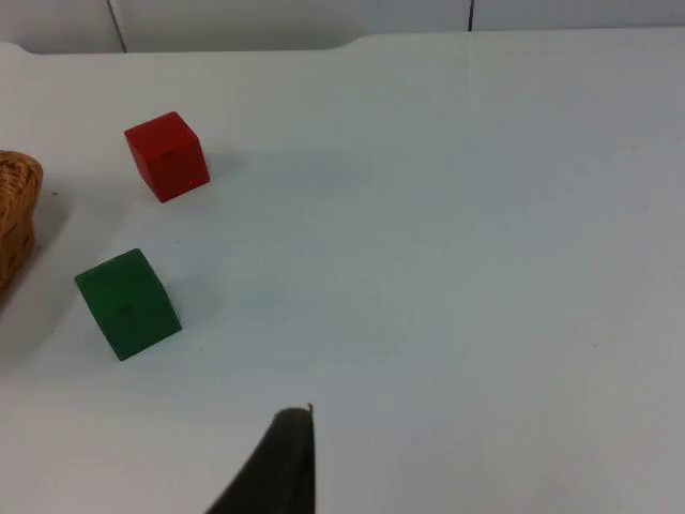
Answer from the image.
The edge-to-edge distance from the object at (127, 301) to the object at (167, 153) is 104 mm.
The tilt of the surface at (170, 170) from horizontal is 89 degrees.
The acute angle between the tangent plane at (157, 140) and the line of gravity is 90 degrees.
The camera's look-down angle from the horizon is 48 degrees.
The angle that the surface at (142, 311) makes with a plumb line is 2 degrees.
